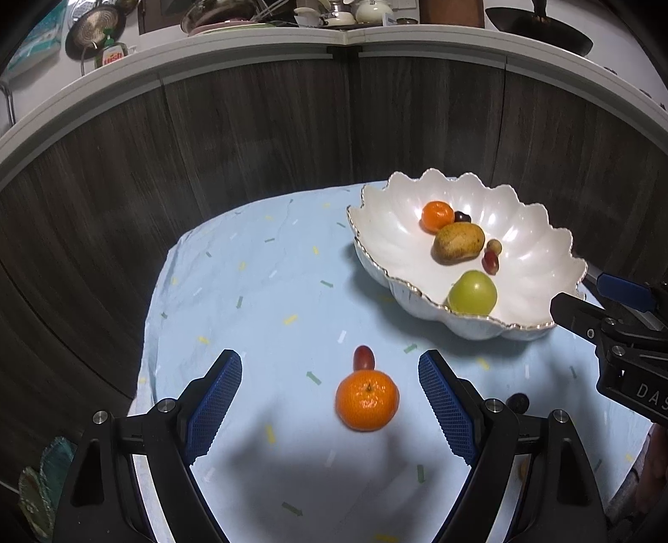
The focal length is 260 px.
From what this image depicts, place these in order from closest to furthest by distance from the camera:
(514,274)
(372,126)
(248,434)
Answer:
(248,434)
(514,274)
(372,126)

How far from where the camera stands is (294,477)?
5.56 inches

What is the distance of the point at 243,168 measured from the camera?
18.36 inches

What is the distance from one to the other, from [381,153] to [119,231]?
1.982 ft

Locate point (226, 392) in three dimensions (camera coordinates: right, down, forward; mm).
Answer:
(-43, 47, 89)

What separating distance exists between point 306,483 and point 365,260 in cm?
18.5

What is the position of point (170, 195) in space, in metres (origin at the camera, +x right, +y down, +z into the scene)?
(-0.286, -0.137, 0.379)

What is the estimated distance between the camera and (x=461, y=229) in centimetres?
27.8

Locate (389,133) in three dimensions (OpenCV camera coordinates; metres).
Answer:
(0.135, -0.333, 0.557)

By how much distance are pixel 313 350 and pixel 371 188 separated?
209 millimetres

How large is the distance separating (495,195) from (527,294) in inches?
6.46

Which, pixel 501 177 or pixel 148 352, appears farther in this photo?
pixel 501 177

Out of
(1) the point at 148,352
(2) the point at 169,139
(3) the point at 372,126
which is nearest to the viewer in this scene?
(1) the point at 148,352

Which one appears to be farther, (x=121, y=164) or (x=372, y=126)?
(x=372, y=126)

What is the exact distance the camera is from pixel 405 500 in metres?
0.12

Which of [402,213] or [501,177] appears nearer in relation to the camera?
[402,213]

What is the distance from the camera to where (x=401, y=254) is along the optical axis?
0.31m

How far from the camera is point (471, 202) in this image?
341 millimetres

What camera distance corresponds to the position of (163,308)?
258 mm

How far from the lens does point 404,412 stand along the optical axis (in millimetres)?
176

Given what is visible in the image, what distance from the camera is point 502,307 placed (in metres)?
0.23

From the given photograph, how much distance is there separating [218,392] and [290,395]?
124 mm

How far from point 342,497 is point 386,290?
0.672 ft
